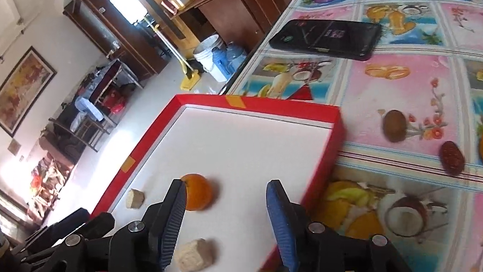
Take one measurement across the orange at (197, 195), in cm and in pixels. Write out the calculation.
Real span ≈ 3.3 cm
Opposite edges: (194, 174), (200, 210)
Span in the image = √((200 − 194)² + (210 − 174)²) = 36 px
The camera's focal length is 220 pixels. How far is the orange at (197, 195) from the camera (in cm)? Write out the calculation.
Depth = focal length × real span ÷ span in the image = 220 × 3.3 ÷ 36 = 20.2 cm
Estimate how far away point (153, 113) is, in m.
2.593
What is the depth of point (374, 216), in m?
0.120
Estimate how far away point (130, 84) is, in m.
4.012
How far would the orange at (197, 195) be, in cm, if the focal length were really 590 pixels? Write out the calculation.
Depth = focal length × real span ÷ span in the image = 590 × 3.3 ÷ 36 = 54.1 cm
